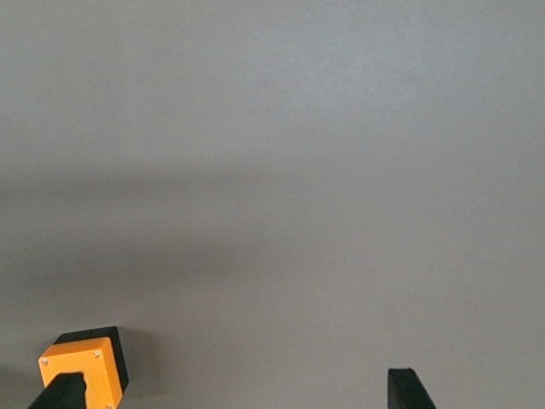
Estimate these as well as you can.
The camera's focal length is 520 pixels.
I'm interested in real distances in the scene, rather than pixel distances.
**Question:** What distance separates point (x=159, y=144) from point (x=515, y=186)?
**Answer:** ~418 millimetres

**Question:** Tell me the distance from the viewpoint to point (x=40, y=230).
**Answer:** ~600 millimetres

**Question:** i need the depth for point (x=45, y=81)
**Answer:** ~569 millimetres

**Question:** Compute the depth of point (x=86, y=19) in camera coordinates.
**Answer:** ~558 millimetres

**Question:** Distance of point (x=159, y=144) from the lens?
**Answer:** ~585 millimetres

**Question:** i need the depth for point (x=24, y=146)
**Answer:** ~582 millimetres

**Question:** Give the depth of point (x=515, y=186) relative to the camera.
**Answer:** ~602 millimetres

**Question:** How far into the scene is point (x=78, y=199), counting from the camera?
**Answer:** ~595 millimetres

